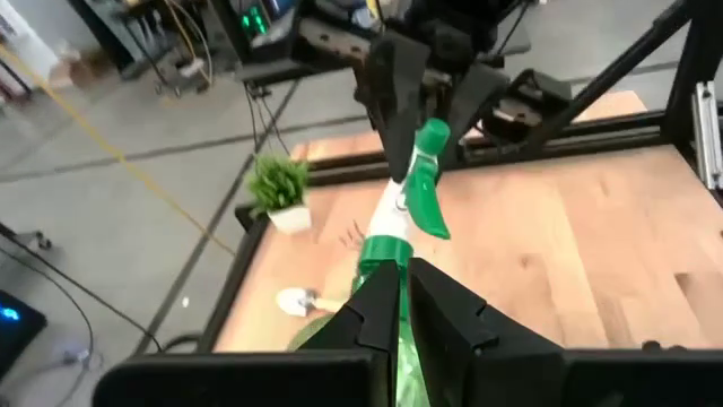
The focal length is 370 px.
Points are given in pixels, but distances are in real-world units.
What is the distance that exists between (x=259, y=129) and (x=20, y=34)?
4.69 meters

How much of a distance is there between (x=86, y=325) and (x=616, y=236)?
2425mm

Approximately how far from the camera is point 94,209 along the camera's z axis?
287.4 cm

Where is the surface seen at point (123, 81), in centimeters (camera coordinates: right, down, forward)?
(-361.2, -187.5, 543.7)

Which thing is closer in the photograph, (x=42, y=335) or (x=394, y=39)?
(x=394, y=39)

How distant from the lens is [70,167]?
12.070ft

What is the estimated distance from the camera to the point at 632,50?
20.55 inches

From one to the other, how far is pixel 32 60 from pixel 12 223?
3.69 m

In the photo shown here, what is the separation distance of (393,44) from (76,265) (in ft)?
9.68

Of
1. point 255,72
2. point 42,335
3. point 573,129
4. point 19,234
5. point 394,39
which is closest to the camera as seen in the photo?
point 394,39

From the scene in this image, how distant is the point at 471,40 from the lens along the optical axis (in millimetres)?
224

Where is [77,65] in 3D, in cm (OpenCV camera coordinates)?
(-437.7, -216.4, 552.0)

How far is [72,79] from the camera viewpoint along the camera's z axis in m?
5.64

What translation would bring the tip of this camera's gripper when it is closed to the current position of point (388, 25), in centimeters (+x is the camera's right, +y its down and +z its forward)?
(0.3, -12.4, 10.0)

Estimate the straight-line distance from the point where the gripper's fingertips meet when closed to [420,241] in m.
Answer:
0.50

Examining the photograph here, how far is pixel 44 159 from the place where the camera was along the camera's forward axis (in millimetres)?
4011

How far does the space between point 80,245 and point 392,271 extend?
318.7 cm

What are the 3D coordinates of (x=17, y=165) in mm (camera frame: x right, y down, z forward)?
(-3887, -463, 4060)

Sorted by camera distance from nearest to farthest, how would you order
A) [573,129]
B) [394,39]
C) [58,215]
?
[394,39] → [573,129] → [58,215]

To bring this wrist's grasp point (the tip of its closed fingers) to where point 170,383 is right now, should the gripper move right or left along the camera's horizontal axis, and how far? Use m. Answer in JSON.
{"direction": "left", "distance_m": 0.029}

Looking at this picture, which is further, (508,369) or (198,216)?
(198,216)

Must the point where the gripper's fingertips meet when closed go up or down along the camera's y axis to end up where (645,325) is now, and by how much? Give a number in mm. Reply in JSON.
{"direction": "down", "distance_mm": 117}

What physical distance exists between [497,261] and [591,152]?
0.930 feet

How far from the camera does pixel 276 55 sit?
1.03 m

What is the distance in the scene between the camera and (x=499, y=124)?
271 mm

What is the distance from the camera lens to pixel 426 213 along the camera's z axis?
6.00 inches

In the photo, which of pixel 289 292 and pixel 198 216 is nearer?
pixel 289 292
